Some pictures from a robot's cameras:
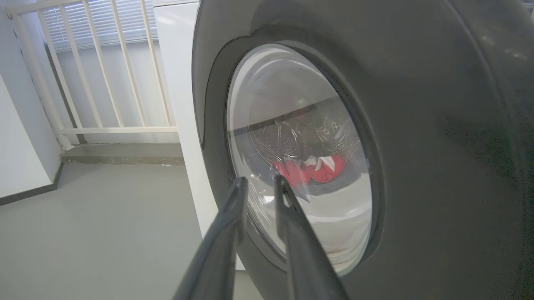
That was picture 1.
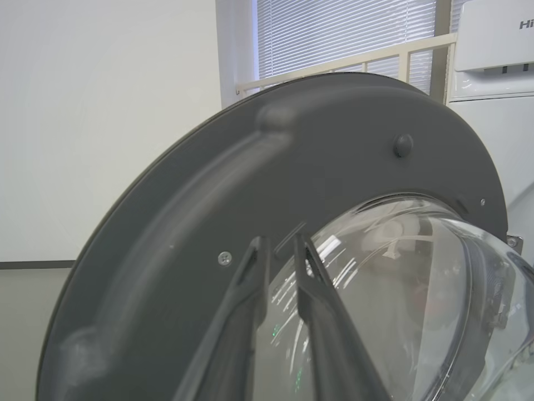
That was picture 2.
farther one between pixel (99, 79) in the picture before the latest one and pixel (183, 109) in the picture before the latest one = pixel (99, 79) in the picture before the latest one
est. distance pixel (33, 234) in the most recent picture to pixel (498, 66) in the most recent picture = 162 cm
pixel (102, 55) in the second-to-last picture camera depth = 108 cm
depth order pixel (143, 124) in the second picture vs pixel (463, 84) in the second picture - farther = pixel (143, 124) in the second picture
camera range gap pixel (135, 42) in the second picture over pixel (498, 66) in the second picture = 83 cm
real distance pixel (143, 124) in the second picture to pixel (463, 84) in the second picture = 117 cm
